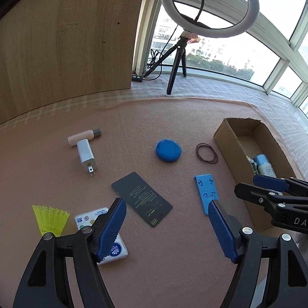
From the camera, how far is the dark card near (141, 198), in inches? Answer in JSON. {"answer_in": 9.1}
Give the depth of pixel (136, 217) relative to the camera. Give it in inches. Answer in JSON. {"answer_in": 8.4}
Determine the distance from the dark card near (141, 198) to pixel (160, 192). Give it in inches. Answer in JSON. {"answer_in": 1.3}
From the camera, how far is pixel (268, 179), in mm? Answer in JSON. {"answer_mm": 161}
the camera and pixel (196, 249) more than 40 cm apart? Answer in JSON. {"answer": false}
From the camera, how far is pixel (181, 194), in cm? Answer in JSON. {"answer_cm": 24.5}
